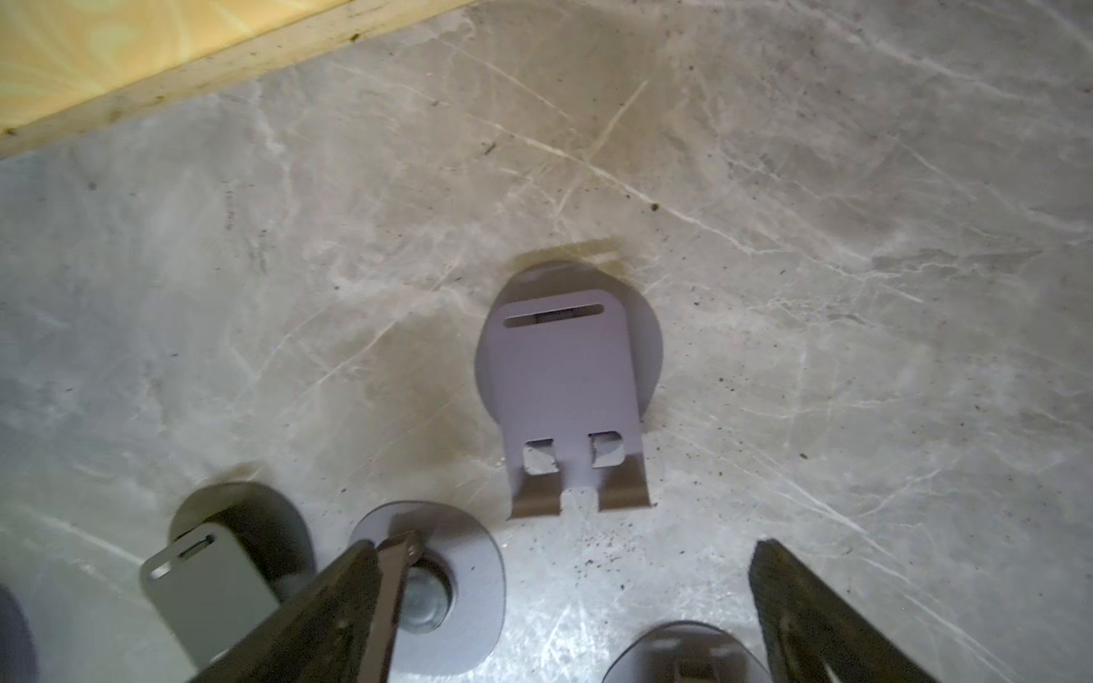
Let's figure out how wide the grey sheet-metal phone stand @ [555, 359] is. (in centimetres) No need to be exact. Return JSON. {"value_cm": 6}
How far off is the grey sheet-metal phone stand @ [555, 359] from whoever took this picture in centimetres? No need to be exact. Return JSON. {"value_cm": 16}
